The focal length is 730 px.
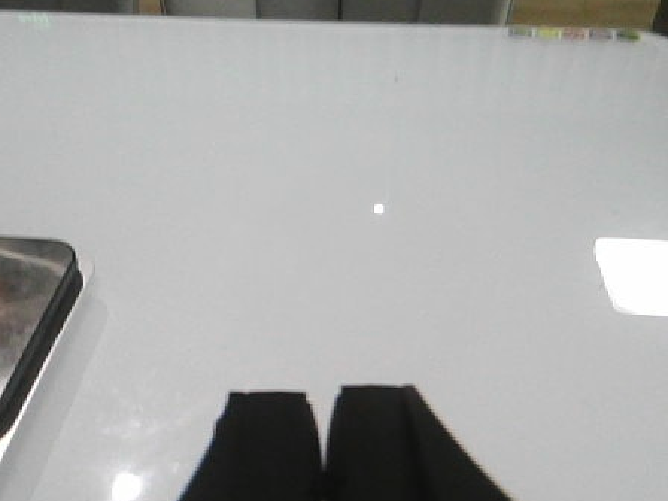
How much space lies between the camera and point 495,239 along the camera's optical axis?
0.52 m

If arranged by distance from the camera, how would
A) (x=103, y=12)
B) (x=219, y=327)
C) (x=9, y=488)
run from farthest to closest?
(x=103, y=12)
(x=219, y=327)
(x=9, y=488)

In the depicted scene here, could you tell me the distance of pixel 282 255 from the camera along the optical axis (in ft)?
1.65

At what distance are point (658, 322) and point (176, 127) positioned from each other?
40.6 cm

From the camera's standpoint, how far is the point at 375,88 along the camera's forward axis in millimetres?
696

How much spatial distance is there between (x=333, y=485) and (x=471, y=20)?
97.9 centimetres

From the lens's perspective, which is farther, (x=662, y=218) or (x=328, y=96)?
(x=328, y=96)

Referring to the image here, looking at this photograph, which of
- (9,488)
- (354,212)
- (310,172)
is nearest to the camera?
(9,488)

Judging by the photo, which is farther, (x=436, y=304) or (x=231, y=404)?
(x=436, y=304)

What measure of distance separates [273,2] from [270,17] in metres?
0.02

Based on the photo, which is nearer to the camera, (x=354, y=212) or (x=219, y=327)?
(x=219, y=327)

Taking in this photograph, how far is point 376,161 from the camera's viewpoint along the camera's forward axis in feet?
1.96

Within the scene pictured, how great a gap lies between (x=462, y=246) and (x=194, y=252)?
0.19m

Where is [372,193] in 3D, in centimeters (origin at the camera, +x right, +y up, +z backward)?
(2.9, 4.4, -56.3)

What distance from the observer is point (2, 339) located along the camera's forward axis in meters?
0.38

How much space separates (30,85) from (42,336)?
0.38m

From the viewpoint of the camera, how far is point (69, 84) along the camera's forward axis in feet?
2.27

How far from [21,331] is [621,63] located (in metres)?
0.62

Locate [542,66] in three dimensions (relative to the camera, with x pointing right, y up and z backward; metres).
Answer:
(0.206, 0.183, -0.738)

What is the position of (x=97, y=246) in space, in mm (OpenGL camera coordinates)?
(-164, 3, -503)

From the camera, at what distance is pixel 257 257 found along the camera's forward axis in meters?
0.50

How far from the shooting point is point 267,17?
1.10 m

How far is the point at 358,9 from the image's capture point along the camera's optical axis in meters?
1.10
